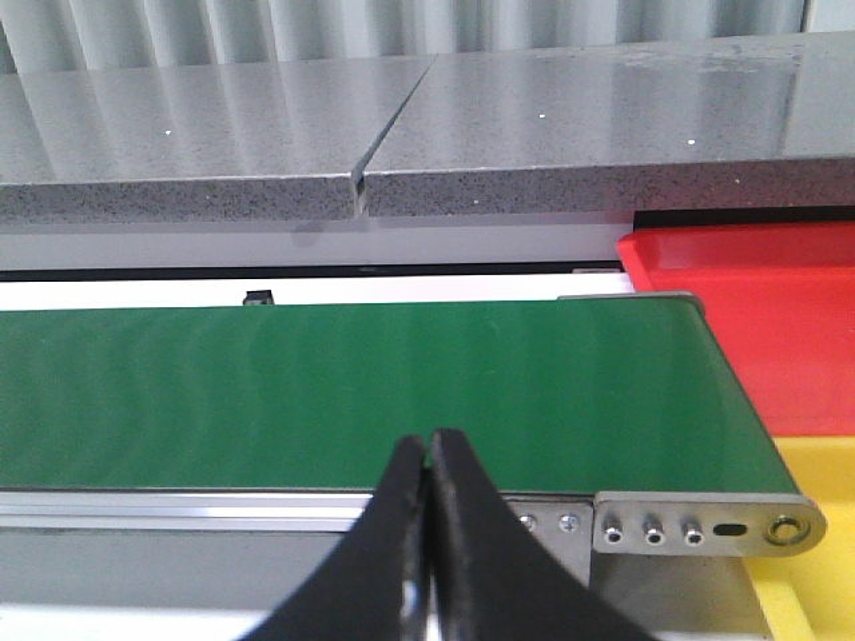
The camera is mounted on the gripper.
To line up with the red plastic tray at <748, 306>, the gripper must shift right.
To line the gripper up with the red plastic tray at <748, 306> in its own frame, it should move 23.5 cm to the right and 10.2 cm down.
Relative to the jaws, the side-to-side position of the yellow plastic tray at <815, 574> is 16.8 cm to the right.
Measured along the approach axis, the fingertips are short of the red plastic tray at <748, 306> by 36.3 cm.
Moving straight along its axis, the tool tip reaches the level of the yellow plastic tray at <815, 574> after 13.4 cm.
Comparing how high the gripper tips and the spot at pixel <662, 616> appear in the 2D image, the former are higher.
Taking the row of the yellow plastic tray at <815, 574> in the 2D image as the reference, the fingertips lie above it.
